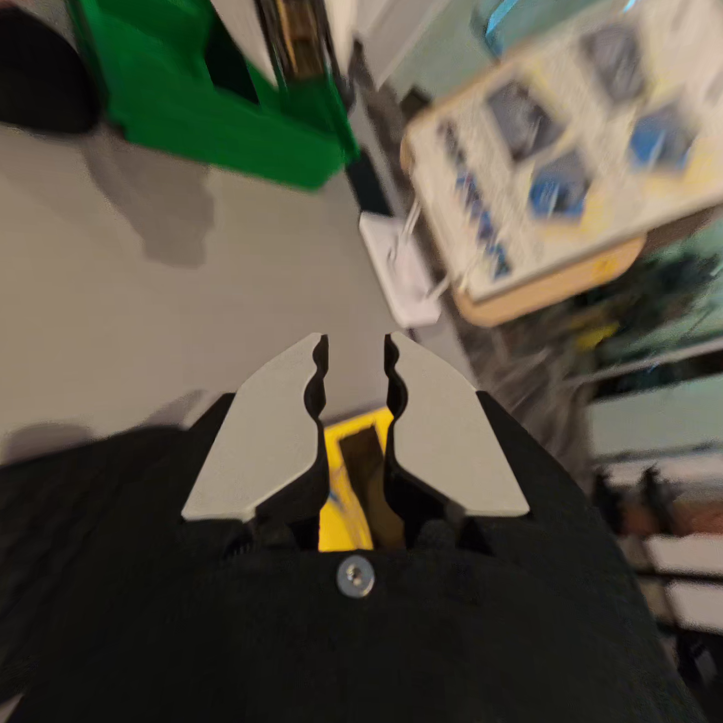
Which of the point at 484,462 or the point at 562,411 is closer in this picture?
the point at 484,462

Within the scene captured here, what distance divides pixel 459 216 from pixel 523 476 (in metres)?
0.485

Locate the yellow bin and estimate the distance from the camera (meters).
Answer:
(342, 509), 0.364 meters

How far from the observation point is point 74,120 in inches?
11.56

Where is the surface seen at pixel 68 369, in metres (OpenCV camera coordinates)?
(-0.229, 0.006, 0.247)

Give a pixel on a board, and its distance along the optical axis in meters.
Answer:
(575, 162), 0.418 meters

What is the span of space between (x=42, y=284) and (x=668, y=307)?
20.246 feet

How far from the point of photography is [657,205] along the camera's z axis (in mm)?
392

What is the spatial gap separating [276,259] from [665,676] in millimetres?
451

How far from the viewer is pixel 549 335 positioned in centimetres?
372.8

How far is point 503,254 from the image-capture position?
458mm

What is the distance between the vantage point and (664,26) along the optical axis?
0.396 metres

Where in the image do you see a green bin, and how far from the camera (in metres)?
(211, 100), 0.314 metres

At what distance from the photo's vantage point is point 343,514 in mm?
367

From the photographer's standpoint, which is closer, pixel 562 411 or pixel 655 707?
pixel 655 707

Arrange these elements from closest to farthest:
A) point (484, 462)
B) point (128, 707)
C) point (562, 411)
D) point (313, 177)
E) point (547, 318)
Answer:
point (128, 707), point (484, 462), point (313, 177), point (562, 411), point (547, 318)

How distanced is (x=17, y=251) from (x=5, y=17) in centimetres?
22.7

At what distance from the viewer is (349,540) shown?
0.365 metres

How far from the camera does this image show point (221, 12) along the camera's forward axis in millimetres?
133

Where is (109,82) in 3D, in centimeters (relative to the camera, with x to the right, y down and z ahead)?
(-23.6, -26.1, 29.1)
